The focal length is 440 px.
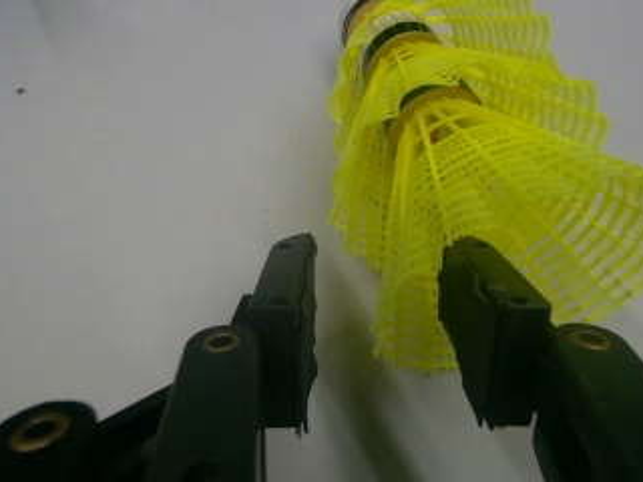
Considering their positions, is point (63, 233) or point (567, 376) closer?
point (567, 376)

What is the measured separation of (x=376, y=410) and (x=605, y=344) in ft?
0.180

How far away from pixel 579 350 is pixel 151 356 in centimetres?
9.3

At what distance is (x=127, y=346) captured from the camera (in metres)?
0.110

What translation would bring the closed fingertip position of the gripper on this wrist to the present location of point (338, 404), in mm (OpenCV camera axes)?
(-10, 30, -9)

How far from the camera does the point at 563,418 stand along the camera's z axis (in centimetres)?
6.0

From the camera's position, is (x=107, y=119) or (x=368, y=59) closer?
(x=368, y=59)

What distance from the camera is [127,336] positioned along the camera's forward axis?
0.112 m

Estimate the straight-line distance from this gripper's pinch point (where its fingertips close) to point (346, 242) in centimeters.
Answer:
1.3

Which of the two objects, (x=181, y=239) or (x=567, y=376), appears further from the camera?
(x=181, y=239)

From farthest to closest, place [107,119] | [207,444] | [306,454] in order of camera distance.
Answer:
[107,119] > [306,454] > [207,444]

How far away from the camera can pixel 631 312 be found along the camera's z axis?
11.5 centimetres

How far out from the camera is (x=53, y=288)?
0.118m

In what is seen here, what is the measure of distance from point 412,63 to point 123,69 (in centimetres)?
12.0

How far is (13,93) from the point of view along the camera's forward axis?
0.516 feet

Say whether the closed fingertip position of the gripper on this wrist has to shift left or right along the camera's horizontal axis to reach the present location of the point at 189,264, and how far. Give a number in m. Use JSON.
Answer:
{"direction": "left", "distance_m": 0.050}

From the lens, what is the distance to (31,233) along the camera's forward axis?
0.417 feet

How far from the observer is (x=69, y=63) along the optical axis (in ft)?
0.544

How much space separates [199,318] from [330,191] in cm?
5.4

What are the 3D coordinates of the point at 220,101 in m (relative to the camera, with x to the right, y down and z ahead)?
(-0.036, -0.050, 0.156)

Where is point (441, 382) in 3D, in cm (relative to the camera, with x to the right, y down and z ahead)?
(2.9, 3.5, 10.6)

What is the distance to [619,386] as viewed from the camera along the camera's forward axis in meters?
0.055

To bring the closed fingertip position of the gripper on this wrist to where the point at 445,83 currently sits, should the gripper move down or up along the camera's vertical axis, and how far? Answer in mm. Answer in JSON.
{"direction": "up", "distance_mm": 40}

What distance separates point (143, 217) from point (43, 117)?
5.9cm

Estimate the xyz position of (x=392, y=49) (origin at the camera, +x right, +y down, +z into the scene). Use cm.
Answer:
(1.7, -4.6, 10.4)

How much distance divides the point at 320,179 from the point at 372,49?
0.042m

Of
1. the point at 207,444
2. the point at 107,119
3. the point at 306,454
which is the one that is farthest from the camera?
the point at 107,119
